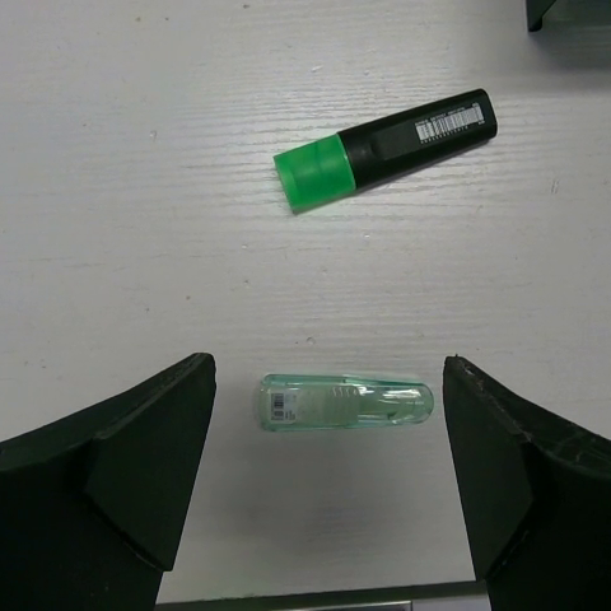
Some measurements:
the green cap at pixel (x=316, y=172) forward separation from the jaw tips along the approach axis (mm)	110
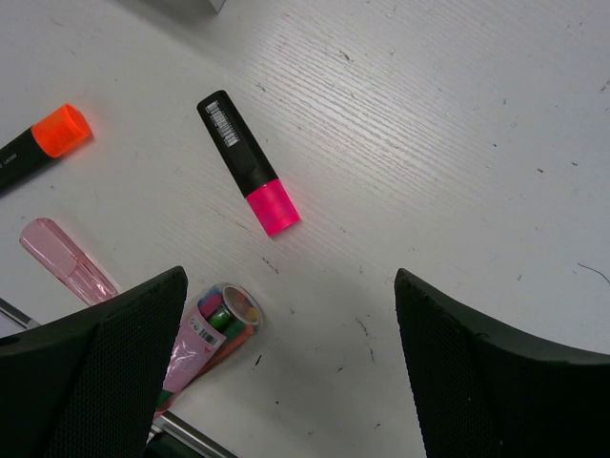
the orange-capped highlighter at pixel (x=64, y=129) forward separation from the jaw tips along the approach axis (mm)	141
